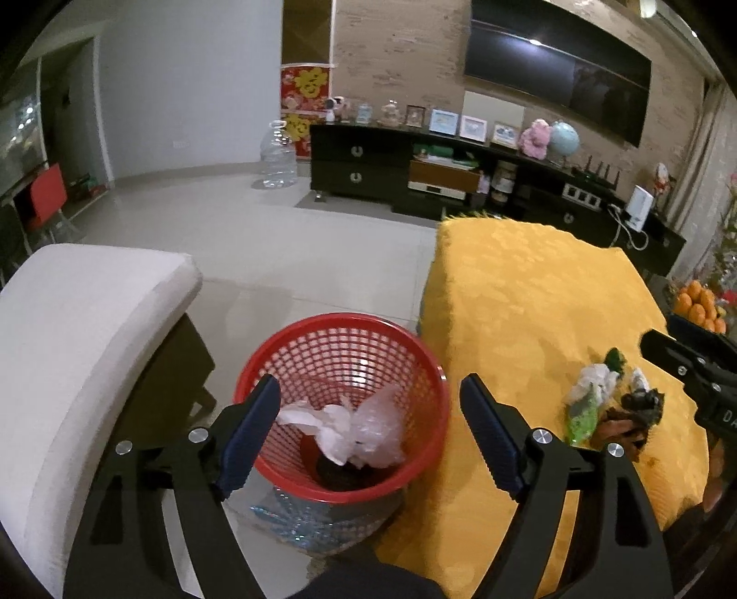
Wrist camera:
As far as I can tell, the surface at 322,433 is 313 mm from the camera.
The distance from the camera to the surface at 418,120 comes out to 1139 mm.
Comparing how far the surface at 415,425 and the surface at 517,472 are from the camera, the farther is the surface at 415,425.
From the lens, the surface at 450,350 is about 320 mm away.
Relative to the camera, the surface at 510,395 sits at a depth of 276 mm.
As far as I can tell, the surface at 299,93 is 1383 mm from the camera.
